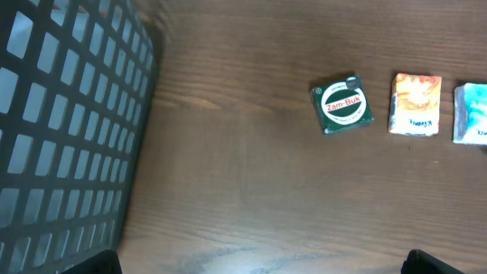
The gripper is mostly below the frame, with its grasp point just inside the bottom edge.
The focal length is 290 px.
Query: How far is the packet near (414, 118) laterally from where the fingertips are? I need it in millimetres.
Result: 193 right
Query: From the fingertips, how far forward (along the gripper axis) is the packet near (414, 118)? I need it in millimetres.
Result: 279
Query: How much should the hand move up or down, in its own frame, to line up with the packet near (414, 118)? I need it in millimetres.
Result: 36 down
